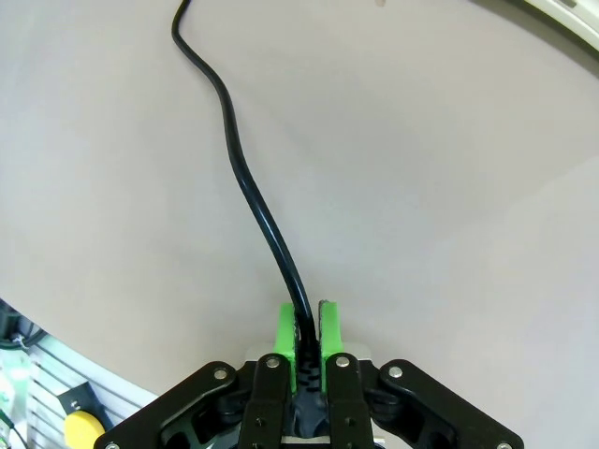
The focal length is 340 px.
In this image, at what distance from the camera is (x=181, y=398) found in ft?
0.276

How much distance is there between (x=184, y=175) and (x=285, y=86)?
9.6 centimetres

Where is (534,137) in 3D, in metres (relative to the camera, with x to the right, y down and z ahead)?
(0.196, -0.079, 0.229)

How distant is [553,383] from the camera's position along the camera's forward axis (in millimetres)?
211

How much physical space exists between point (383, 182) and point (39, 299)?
0.282m

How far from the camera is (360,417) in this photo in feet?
0.248

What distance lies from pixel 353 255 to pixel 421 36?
189 mm

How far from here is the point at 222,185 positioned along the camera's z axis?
223mm

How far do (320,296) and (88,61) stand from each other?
27.9cm

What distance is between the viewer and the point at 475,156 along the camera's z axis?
0.743ft

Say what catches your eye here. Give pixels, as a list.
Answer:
- thin black power cable [246, 187]

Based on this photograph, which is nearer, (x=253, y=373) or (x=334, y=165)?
(x=253, y=373)

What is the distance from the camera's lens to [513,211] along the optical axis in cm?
22.3

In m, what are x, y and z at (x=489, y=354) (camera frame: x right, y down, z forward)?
(0.141, 0.091, 0.213)

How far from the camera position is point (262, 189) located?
223 mm

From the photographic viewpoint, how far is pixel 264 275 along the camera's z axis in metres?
0.218

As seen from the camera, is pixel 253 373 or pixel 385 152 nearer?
pixel 253 373
